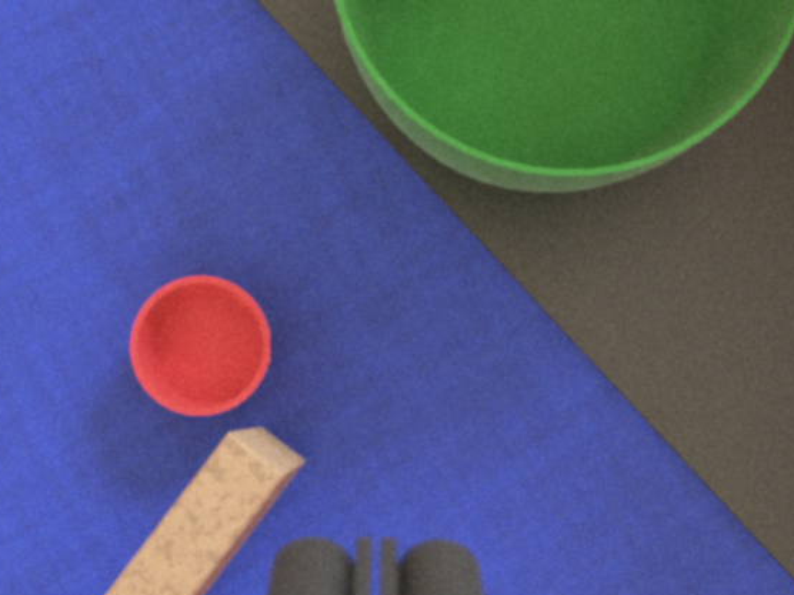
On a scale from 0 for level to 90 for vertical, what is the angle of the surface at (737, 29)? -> ~78 deg
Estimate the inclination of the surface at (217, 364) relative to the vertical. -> ~90 deg
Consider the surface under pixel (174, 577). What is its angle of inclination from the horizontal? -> ~0 deg
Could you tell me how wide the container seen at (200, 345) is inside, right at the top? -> ~3.4 cm
